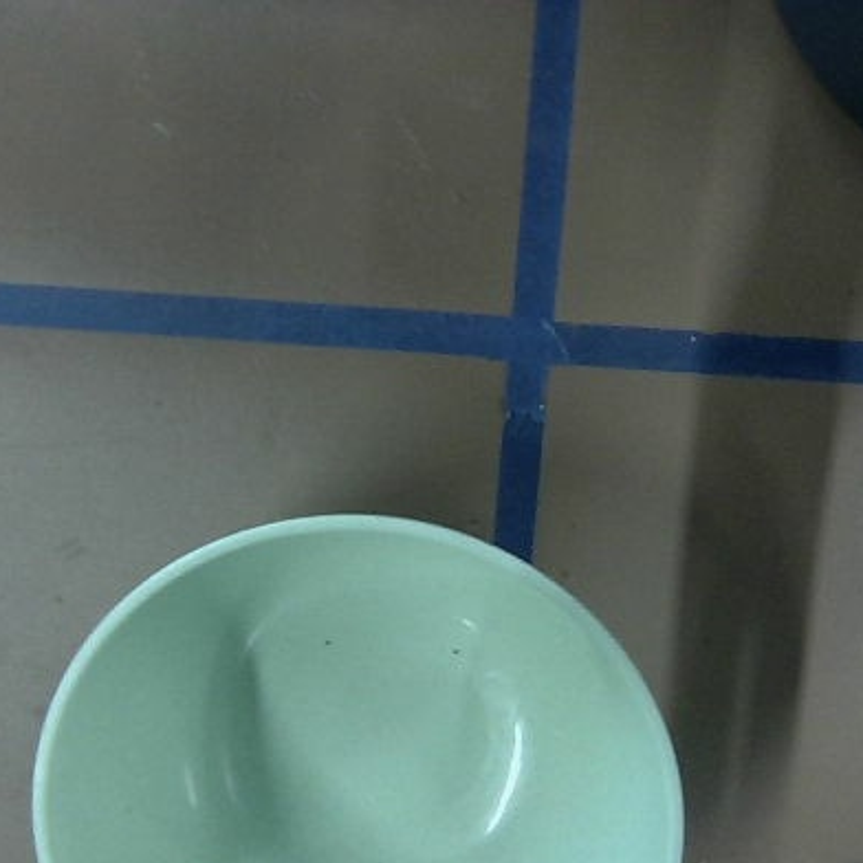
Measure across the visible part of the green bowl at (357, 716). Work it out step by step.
Real size ~ 13.3 cm
Opposite edges: (36, 785), (679, 785)
Size in pixels = 679 - 36 = 643 px
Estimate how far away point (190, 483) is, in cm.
25.4
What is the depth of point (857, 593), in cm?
25.1
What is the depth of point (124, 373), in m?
0.249
